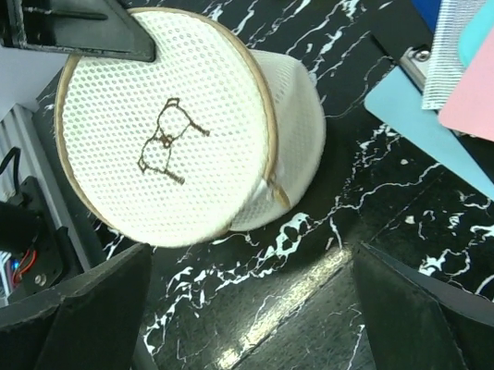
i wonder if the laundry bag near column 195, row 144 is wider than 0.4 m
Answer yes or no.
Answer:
No
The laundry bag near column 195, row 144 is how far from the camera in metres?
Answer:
Approximately 0.237 m
